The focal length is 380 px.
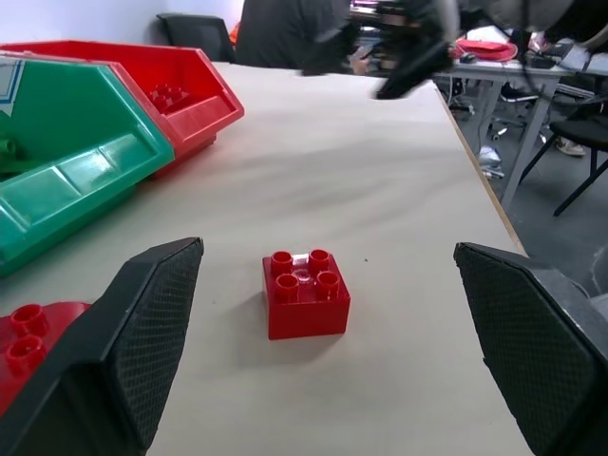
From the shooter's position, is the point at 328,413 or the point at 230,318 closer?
the point at 328,413

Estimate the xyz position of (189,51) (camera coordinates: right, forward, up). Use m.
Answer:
(-0.103, 0.335, 0.161)

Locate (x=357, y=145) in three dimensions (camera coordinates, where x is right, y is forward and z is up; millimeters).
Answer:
(52, 358, 80)

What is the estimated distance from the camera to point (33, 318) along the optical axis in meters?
0.123

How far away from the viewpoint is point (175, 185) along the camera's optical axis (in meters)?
0.271

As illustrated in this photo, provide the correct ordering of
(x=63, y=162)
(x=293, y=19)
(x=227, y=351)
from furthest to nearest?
(x=293, y=19)
(x=63, y=162)
(x=227, y=351)

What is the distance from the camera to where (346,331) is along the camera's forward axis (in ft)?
0.518

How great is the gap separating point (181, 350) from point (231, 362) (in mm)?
61

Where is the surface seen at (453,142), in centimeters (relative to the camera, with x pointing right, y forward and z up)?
(15.5, 38.3, 9.0)

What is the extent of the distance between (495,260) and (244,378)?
0.095m

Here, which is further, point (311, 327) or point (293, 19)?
point (293, 19)

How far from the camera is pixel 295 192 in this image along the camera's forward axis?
26.7cm

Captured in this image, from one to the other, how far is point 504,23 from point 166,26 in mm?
958

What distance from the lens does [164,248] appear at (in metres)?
0.086

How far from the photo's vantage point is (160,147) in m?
0.237

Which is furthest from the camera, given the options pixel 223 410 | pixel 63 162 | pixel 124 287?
pixel 63 162

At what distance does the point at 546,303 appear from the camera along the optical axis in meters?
0.066

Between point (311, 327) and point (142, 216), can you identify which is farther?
point (142, 216)

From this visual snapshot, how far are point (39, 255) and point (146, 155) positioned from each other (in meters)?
0.081

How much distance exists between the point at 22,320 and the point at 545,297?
151mm

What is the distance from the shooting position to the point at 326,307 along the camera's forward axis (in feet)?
0.482

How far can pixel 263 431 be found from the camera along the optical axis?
0.116m

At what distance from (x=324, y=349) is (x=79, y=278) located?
0.402ft
